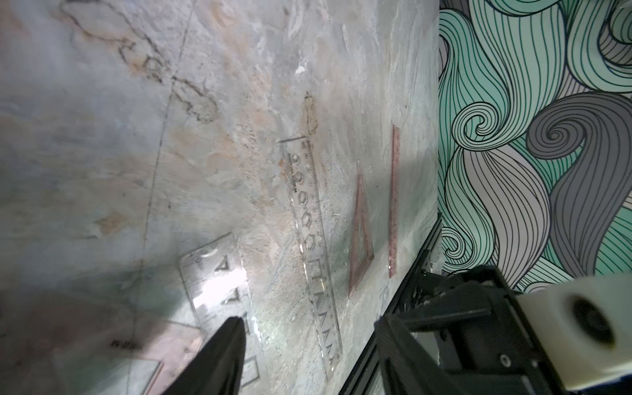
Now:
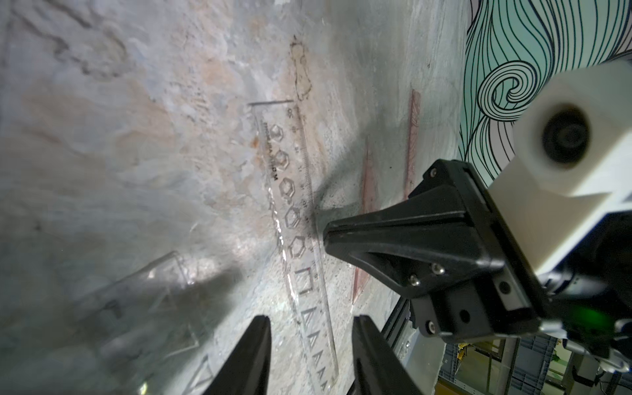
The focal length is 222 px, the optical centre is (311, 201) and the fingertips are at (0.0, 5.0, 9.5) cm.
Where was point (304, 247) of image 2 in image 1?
[314, 243]
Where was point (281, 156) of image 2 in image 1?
[299, 175]
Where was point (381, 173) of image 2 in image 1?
[370, 191]
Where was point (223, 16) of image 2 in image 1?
[266, 84]
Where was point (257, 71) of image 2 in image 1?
[284, 116]
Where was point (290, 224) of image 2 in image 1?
[304, 224]
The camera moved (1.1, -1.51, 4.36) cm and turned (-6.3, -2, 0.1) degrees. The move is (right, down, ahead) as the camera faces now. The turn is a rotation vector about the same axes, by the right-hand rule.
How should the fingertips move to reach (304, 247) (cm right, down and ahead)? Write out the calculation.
Match in image 1: (314, 243)
Lens distortion: small
Corrected for the turn = (314, 243) rotated by (6.3, 2, -0.1) degrees = (322, 218)
Shift in y = 218 - 247 = -29 px
Pixels from centre = 218 - 201 = 17 px
Depth = (focal length * move down - pixels from centre * move ahead) / shift = (222 * (-1.51) - 17 * 4.36) / (-29) = (-335.22 - 74.12) / (-29) = -409.34 / (-29) = 14.1 cm
Right of the camera = (x - centre x) * depth / focal length = (304 - 311) * 14.1 / 222 = -0.4 cm
Down from the camera = (y - centre y) * depth / focal length = (247 - 201) * 14.1 / 222 = 2.9 cm
Offset = (right, down, depth) - fingertips = (-0.4, 2.9, 14.1) - (0.0, 5.0, 9.5) = (-0.4, -2.1, 4.6) cm
Would closing now pinch that exact spot? no
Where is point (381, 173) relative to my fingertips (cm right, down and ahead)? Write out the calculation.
Match in image 1: (370, 191)
Lens distortion: small
Corrected for the turn = (370, 191) rotated by (6.3, 2, -0.1) degrees = (379, 166)
Shift in y = 166 - 173 = -7 px, too small to triangulate
Depth ~ 21.3 cm
Right of the camera ~ 6.7 cm
Down from the camera ~ -2.4 cm
Offset = (right, down, depth) - fingertips = (6.7, -2.4, 21.3) - (0.0, 5.0, 9.5) = (6.7, -7.4, 11.8) cm
Would closing now pinch that exact spot? no
